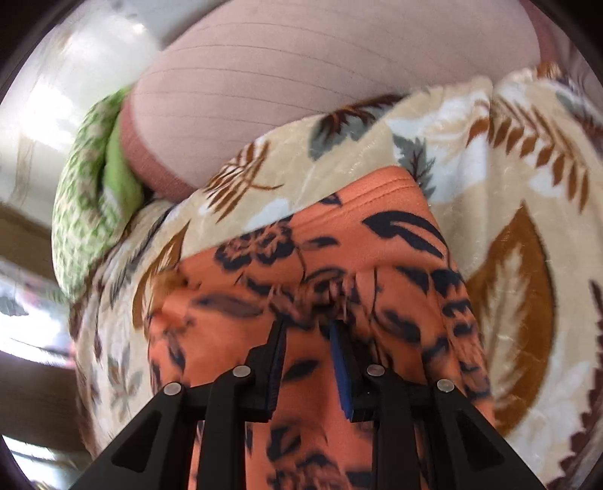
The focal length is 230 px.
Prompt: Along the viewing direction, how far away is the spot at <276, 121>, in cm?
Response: 24.3

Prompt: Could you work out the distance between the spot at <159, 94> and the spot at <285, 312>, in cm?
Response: 32.7

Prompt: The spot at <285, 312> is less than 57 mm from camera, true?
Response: No

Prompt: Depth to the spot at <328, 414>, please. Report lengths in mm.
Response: 93

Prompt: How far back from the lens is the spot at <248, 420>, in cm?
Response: 6.7

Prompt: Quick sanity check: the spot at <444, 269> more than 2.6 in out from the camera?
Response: Yes

